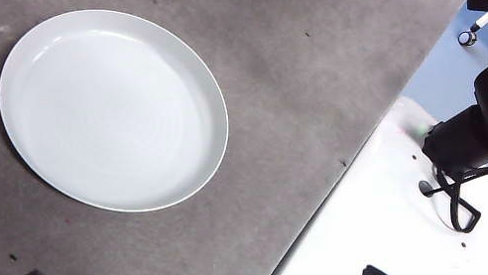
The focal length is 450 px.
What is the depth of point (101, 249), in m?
0.335
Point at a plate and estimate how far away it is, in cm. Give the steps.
Pixel: (113, 107)
Opposite edges: (7, 57), (219, 164)
Apparent size = sqrt((219 - 7)^2 + (164 - 57)^2) = 237 px
Physical size ≈ 19.0 cm
Depth = focal length * physical size / apparent size = 450 * 19.0 / 237 = 36.1 cm
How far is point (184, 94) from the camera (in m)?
0.418
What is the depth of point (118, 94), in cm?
39.1
